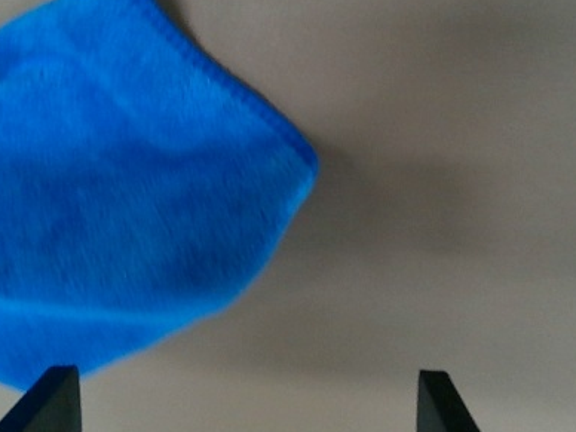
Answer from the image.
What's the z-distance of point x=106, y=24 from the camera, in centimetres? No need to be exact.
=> Maybe 18 cm.
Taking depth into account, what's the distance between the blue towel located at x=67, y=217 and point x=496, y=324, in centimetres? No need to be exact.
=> It comes to 17 cm.
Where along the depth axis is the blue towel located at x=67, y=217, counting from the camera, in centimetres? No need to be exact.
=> Close to 21 cm.
